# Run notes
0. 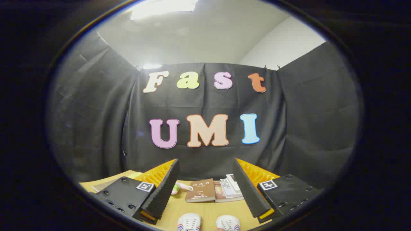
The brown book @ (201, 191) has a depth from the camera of 49.3 centimeters.
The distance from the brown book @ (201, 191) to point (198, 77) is 118.4 centimeters.
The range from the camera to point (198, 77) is 107.4 centimeters.
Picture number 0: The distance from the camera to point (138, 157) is 85.0 centimeters.
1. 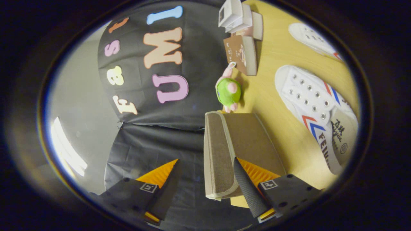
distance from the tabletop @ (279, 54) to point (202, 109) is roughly 87.9 centimeters
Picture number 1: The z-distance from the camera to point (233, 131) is 25.7 centimeters.
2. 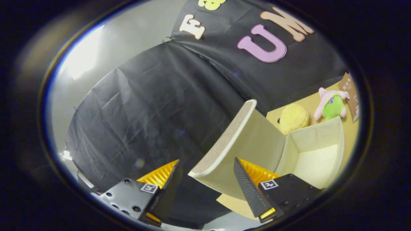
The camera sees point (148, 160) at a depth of 54.3 centimeters.
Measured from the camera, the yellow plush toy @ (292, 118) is 37.7 centimeters away.
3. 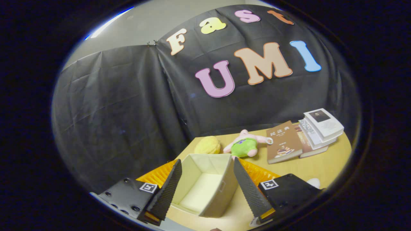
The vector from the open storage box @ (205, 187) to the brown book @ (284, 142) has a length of 43.0 centimeters.
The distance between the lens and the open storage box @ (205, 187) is 37.8 centimeters.
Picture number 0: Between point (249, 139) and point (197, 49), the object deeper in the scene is point (197, 49).
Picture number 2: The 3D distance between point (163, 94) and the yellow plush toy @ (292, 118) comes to 79.9 centimeters.
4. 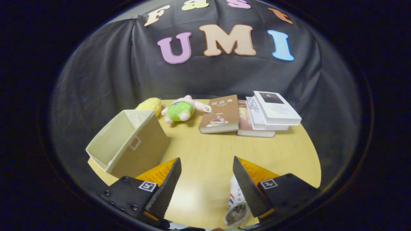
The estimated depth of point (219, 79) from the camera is 74.0 centimeters.
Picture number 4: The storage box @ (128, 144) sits 21.3 centimeters from the camera.
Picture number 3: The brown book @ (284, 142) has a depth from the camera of 39.1 centimeters.
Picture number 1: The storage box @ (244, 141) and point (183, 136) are 93.0 centimeters apart.
